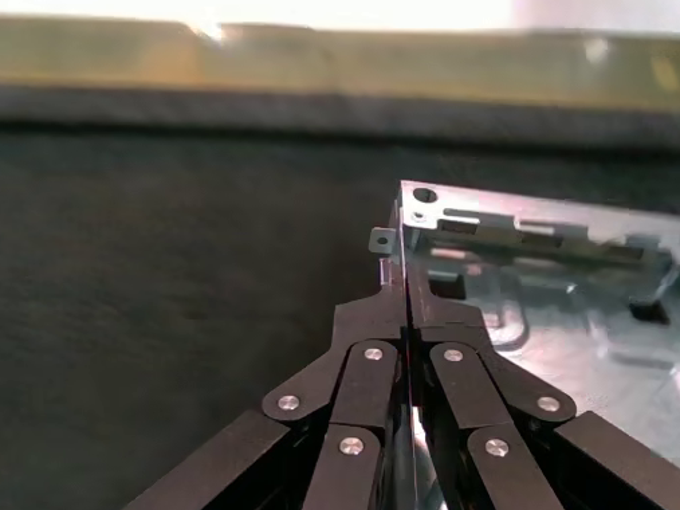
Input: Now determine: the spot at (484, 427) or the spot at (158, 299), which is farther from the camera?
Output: The spot at (158, 299)
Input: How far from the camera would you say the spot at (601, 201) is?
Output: 0.239 metres
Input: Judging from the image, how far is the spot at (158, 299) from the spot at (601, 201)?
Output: 0.182 metres
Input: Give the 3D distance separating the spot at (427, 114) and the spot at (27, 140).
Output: 0.172 metres
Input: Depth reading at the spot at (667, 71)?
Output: 0.253 metres
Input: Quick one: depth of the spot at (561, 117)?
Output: 0.245 metres
